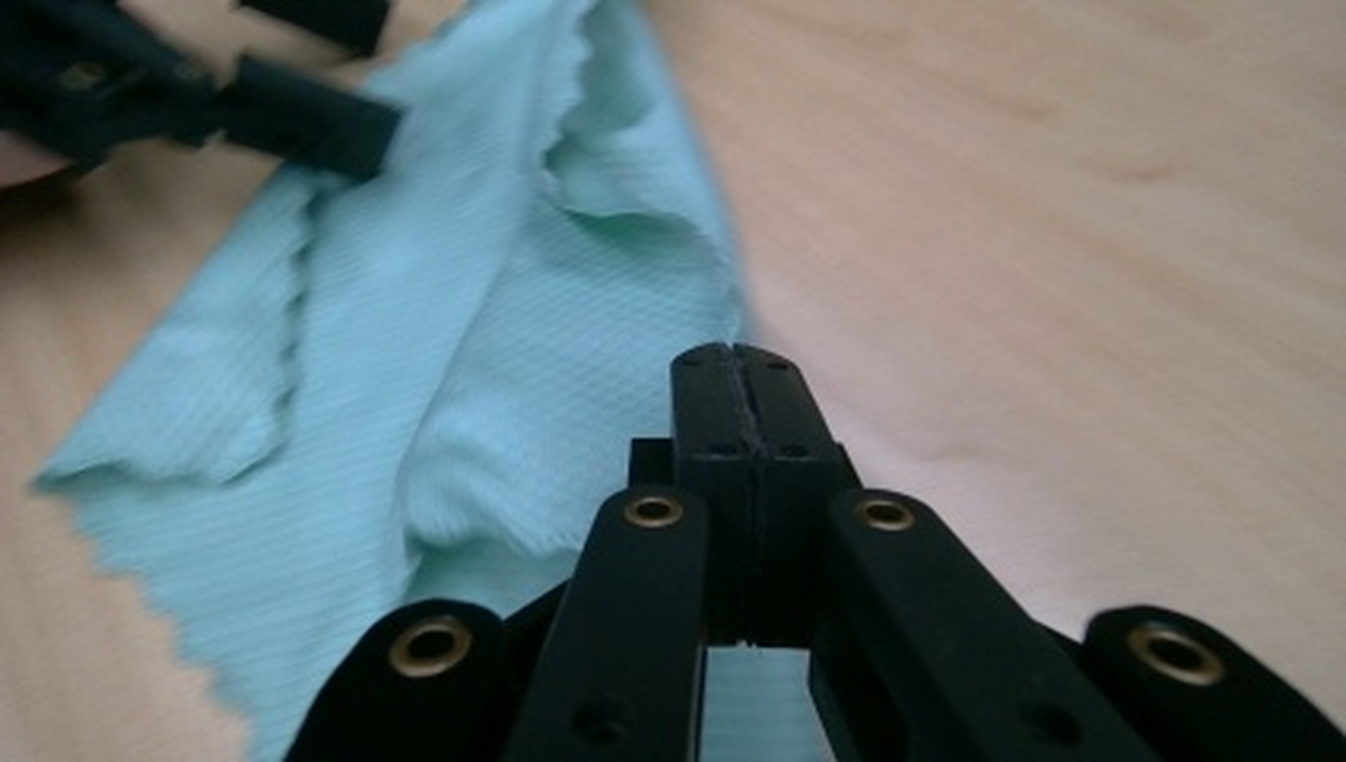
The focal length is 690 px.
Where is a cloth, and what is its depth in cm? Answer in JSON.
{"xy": [477, 366], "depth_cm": 15.8}
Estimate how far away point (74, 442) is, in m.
0.159
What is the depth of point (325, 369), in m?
0.164
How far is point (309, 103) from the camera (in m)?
0.170
